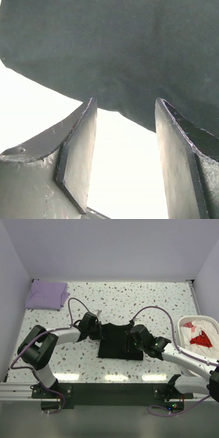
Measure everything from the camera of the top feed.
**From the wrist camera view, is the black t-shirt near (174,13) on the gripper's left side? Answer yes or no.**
no

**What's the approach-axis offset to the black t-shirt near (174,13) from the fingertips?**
7.1 cm

